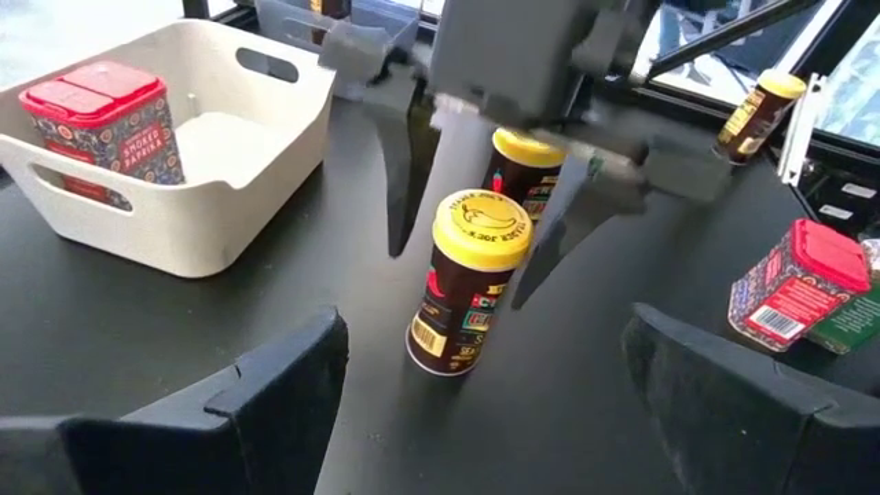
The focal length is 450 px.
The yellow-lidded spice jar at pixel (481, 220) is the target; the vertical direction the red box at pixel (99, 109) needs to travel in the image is down.
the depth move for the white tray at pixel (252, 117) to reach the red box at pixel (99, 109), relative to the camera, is closer
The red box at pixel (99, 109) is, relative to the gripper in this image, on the left.
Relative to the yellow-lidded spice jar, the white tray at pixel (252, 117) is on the left in the image.
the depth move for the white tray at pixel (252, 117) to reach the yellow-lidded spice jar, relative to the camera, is closer
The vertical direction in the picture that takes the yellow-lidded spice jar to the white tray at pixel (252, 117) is up.
